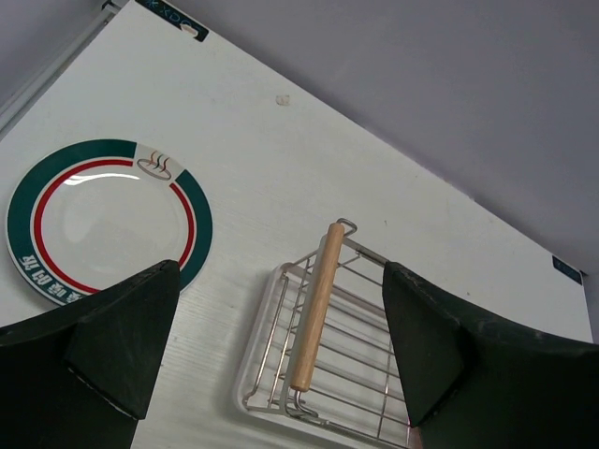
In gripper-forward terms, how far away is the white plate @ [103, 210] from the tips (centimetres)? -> 18.5 centimetres in the pointing direction.
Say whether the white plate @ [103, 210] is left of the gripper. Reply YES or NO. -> YES
